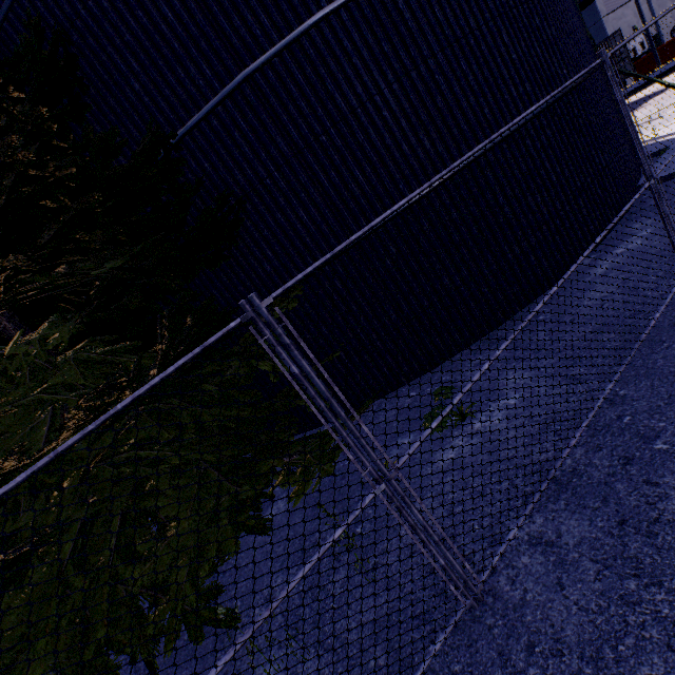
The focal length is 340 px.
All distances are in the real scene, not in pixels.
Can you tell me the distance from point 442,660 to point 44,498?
3993 mm

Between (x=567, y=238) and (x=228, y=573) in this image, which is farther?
(x=567, y=238)

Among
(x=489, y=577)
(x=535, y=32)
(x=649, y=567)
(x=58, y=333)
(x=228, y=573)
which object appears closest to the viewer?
(x=649, y=567)

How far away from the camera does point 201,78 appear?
5.43m

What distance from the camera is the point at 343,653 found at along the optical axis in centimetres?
319

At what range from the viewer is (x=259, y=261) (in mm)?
6340

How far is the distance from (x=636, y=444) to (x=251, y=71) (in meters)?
7.04

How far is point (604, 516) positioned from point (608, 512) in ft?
0.16

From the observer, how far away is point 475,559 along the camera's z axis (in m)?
3.20

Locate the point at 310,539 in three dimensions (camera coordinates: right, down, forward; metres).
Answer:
(-0.38, 2.84, 4.75)

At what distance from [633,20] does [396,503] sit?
41.1 metres

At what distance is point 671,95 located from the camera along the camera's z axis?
15.1m

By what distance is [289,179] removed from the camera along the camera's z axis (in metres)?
5.82

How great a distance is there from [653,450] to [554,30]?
26.4ft

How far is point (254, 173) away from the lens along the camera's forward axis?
5.83 meters

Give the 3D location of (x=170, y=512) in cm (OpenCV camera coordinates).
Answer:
(-188, 196, 379)

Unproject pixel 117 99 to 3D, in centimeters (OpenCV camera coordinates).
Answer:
(-371, -402, 570)

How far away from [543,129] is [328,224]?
4520mm

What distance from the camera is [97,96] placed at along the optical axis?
575cm

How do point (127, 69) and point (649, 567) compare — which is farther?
point (127, 69)

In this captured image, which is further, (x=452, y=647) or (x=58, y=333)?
(x=58, y=333)

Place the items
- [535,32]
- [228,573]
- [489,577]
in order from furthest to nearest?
1. [535,32]
2. [228,573]
3. [489,577]

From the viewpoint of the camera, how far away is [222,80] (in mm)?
5422
